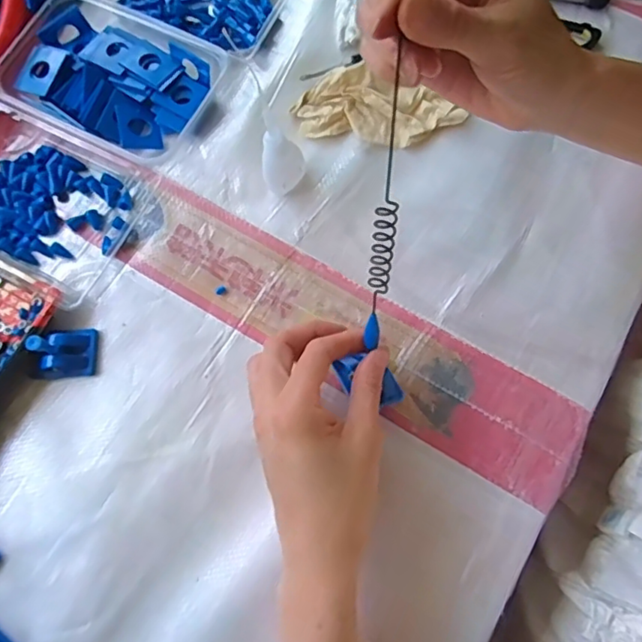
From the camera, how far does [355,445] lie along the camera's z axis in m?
0.313

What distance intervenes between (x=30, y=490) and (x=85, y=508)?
42 mm

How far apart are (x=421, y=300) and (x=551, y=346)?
96mm

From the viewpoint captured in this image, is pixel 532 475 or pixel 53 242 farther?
pixel 53 242

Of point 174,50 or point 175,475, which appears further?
point 174,50

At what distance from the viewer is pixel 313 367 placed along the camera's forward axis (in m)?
0.321

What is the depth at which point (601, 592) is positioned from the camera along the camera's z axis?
364mm

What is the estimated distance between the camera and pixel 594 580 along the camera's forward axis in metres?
0.379

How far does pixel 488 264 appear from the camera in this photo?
401 mm

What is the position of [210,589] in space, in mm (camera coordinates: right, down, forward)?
(-70, 169, 371)

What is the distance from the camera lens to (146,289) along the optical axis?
1.383 feet

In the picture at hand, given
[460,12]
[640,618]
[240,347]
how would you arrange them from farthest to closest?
[240,347] > [640,618] > [460,12]

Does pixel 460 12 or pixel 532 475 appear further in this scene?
pixel 532 475

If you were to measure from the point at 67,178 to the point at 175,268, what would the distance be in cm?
12.0

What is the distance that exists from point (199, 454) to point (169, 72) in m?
0.300

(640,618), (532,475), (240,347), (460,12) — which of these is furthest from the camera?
(240,347)

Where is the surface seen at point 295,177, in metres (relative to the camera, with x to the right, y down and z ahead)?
(-0.020, -0.111, 0.420)

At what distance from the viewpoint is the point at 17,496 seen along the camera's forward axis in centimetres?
39.7

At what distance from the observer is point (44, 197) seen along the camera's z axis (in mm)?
439

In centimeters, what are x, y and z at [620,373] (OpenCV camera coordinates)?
(23.7, 4.1, 42.9)

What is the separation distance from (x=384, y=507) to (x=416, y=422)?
0.058 metres

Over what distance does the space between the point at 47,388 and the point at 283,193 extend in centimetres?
22.2

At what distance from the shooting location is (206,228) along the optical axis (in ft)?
1.393
